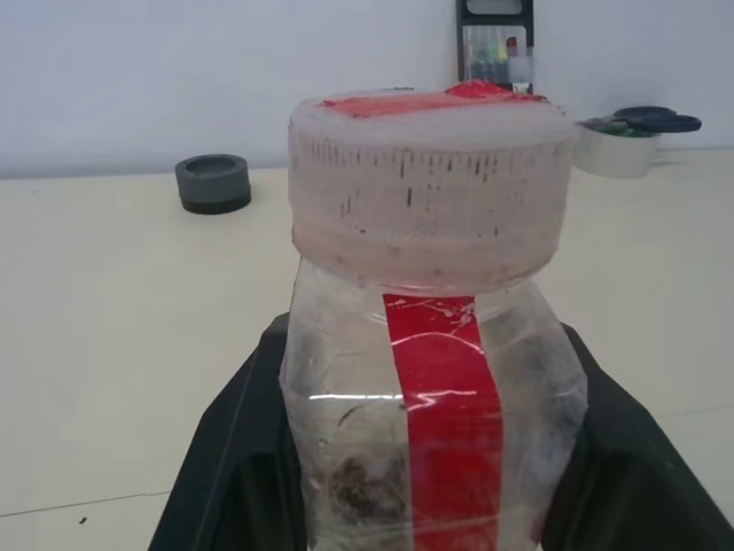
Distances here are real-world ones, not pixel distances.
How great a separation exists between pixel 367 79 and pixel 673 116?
0.341 m

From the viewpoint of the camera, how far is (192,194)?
0.383m

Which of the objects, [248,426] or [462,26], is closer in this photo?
[248,426]

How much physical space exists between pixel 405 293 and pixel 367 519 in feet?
0.106

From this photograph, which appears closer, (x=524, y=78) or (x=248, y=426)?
(x=248, y=426)

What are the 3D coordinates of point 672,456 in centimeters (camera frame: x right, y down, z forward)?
(4.2, 2.5, 6.1)

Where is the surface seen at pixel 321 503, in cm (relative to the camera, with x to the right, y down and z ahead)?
(-0.7, 3.2, 6.3)

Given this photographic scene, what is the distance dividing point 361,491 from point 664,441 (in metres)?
0.043

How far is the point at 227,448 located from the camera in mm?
59

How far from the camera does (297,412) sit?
0.200ft

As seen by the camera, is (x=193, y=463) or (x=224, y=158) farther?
(x=224, y=158)

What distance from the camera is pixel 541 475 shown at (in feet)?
0.202

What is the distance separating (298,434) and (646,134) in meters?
0.541

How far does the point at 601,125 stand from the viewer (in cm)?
49.6

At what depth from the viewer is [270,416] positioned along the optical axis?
63 mm

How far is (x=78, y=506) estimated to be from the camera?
0.548 feet

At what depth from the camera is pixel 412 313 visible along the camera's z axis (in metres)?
0.063

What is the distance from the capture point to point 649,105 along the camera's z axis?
1.730 ft

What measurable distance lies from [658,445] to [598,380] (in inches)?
0.47

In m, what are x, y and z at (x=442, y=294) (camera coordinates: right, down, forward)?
(0.010, 0.002, 0.064)

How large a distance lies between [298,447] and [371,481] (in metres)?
0.011
